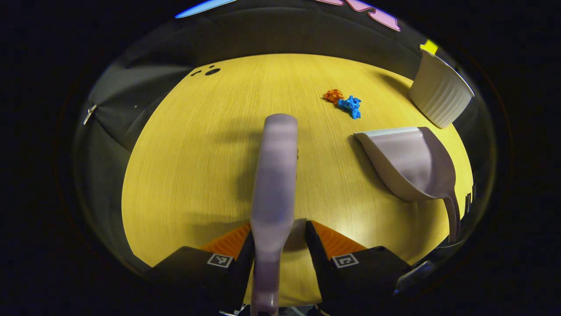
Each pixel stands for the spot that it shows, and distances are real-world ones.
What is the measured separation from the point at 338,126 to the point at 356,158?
0.063 metres

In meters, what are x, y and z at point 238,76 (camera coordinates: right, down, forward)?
(-0.105, -0.240, 0.283)

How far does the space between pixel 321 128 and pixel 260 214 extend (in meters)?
0.162

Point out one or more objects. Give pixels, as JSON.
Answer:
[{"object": "smooth lilac broom", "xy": [274, 175]}]

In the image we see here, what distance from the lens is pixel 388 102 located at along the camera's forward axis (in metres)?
0.226

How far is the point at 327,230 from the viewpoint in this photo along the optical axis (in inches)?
4.25

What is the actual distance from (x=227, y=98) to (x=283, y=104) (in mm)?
117

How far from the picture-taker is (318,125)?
0.200m

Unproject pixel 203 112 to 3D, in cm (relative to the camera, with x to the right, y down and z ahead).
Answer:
(-15.1, -10.8, 22.9)

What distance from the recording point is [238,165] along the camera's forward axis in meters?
0.175

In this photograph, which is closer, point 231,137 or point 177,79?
point 231,137

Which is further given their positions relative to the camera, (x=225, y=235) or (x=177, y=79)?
(x=177, y=79)

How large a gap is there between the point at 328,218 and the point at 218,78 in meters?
0.426

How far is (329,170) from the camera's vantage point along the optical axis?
16.9cm

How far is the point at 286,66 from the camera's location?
0.969 ft

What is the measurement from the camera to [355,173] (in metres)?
0.165

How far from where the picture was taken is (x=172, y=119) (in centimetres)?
23.2

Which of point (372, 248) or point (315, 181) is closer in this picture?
point (372, 248)
